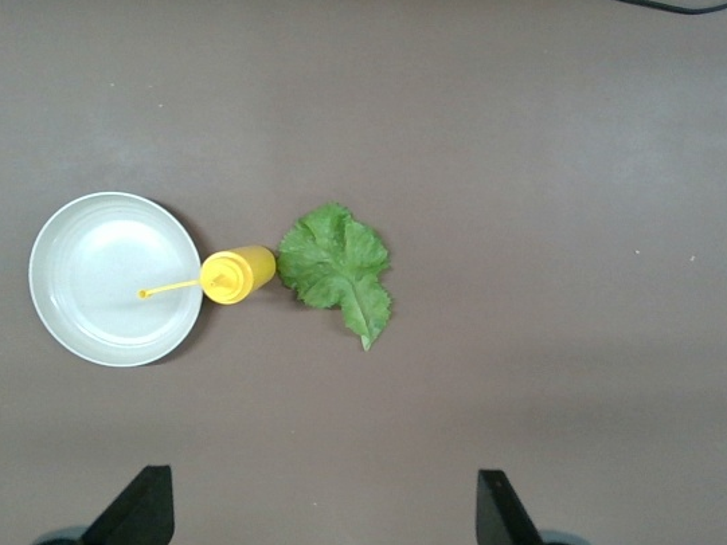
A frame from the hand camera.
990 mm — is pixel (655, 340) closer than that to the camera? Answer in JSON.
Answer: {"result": true}
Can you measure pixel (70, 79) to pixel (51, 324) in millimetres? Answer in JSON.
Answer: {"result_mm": 278}
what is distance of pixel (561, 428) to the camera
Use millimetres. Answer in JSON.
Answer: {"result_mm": 618}
